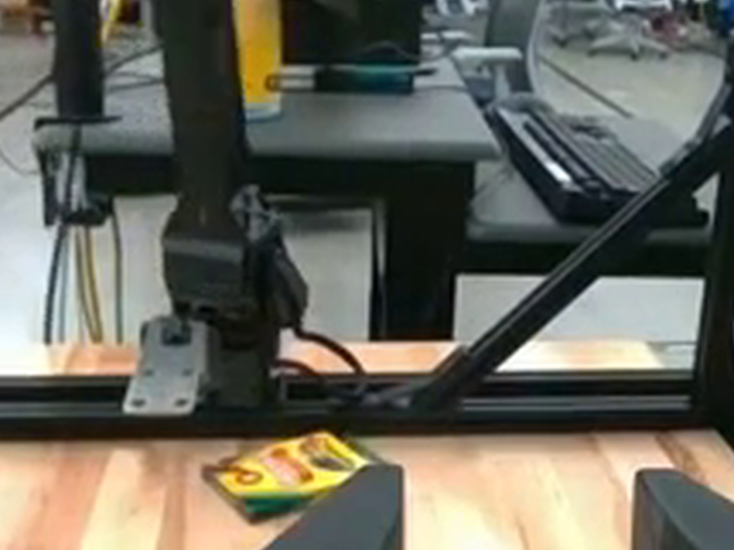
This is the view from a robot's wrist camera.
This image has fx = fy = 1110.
**Is it more than 40 centimetres from the camera to the point at 192,76?**
yes

**Tell me the distance from the viewpoint to the point at 271,42.**
116 centimetres

**How far into the scene is the point at 605,158, counting from the camera?**
124 centimetres

**Using depth, how far is the point at 414,49 from the point at 380,312?**
36 centimetres

**In this image, is the point at 380,312 over 80 centimetres away from the camera?**
yes

**distance from camera to the point at 670,466?**
77 centimetres

**Farther one, the point at 414,49 or the point at 547,514?**
the point at 414,49

**How far from the point at 192,76 is the point at 271,42?**
48 centimetres

